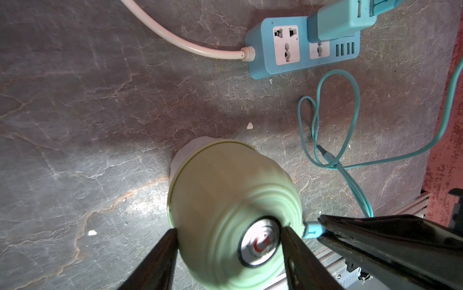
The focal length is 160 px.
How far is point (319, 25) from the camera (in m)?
0.165
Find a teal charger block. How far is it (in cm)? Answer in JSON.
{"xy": [343, 22], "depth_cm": 14.7}
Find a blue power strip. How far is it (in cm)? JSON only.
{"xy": [304, 66], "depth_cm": 18.6}
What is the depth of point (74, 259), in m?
0.152
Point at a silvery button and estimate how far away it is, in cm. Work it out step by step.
Pixel: (259, 242)
Endpoints: (243, 263), (276, 222)
Span in pixels = √((276 − 243)² + (263 − 222)²) = 53 px
Actual span ≈ 2.7 cm
Depth = focal length × actual span ÷ span in pixels = 160 × 2.7 ÷ 53 = 8.2 cm
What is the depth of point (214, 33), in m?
0.169
